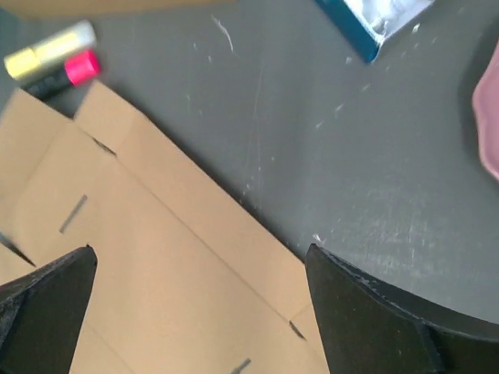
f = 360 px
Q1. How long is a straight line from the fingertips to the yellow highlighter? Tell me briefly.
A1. About 36.4 cm from the yellow highlighter.

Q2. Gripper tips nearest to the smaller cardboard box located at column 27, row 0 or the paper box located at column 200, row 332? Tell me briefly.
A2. My pick is the paper box.

